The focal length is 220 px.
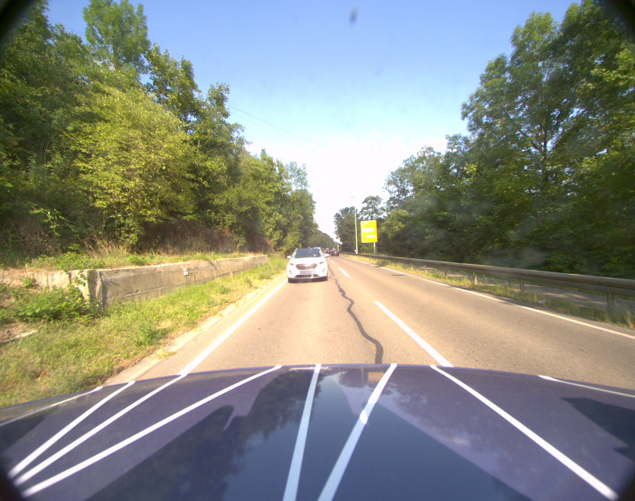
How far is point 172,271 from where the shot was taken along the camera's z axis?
7.35m

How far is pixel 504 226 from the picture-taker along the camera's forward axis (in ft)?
42.8

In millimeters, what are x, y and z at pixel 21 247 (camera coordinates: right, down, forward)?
(-7228, -136, 5432)

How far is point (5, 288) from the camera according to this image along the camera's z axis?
411 cm

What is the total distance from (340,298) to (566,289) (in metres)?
5.59

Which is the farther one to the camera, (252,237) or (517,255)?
(252,237)

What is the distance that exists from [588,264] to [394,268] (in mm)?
9520

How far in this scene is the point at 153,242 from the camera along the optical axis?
947 cm

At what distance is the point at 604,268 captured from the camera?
860 centimetres

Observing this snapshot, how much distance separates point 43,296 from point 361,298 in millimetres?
7333

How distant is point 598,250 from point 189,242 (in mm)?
17306

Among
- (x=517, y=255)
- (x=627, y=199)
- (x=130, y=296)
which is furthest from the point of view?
(x=517, y=255)

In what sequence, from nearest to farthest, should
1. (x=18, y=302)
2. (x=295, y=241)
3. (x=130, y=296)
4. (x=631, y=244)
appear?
(x=18, y=302), (x=130, y=296), (x=631, y=244), (x=295, y=241)

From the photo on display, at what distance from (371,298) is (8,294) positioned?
809 centimetres

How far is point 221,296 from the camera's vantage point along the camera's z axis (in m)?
7.86

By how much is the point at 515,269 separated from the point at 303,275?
10.1m

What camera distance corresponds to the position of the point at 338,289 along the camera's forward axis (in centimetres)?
899

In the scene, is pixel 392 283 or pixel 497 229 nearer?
pixel 392 283

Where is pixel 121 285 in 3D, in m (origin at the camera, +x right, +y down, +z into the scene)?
(-4.83, 0.79, 5.46)

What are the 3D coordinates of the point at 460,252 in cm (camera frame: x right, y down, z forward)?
(1015, -3, 1598)

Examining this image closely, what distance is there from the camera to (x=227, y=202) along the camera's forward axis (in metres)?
14.7

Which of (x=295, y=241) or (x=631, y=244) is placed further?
(x=295, y=241)

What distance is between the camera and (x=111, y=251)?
25.0ft
